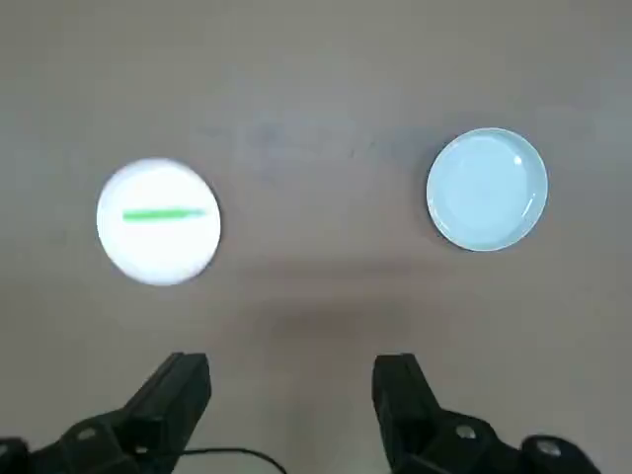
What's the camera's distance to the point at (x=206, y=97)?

22.3 in.

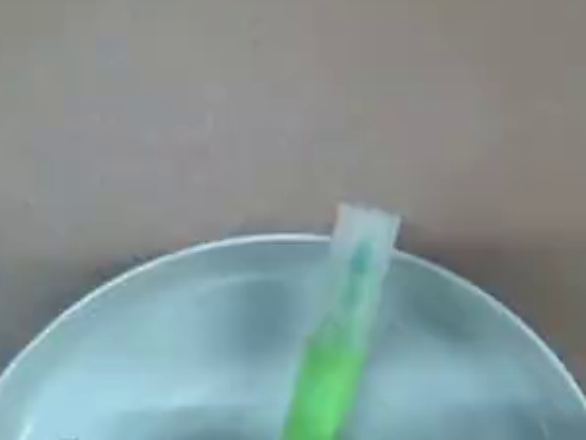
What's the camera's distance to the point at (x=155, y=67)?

8.6 in.

